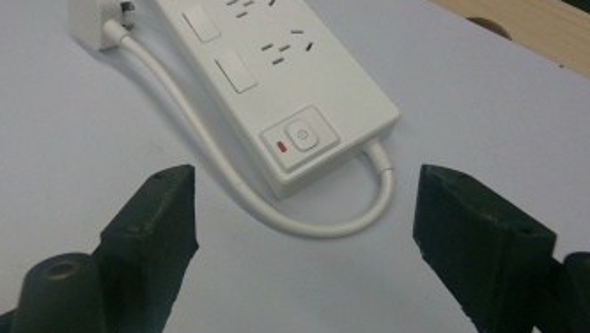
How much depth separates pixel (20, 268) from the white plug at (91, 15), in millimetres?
About 39mm.

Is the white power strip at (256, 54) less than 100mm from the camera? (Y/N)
N.

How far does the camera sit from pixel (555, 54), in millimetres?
About 318mm.

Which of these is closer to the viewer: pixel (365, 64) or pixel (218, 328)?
Pixel (218, 328).

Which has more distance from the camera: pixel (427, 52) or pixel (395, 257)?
Pixel (427, 52).

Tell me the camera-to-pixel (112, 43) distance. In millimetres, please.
About 251mm.

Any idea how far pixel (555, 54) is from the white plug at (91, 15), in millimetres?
About 347mm.

